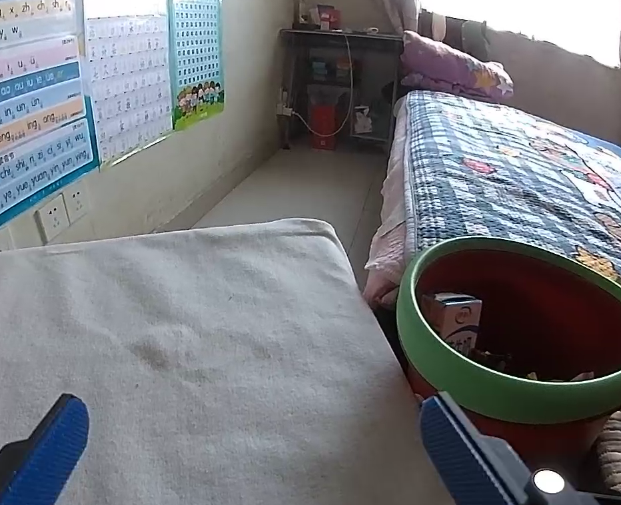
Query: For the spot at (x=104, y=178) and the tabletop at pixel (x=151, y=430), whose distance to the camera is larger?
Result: The spot at (x=104, y=178).
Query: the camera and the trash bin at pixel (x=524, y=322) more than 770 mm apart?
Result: No.
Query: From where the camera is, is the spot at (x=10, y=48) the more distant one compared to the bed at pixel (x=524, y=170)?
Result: No.
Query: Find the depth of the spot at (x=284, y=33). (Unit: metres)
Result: 2.157 m.
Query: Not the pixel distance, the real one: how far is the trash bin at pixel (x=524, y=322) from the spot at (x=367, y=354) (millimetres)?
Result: 208 mm.
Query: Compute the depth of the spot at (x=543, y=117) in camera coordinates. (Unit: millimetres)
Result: 2239 mm.
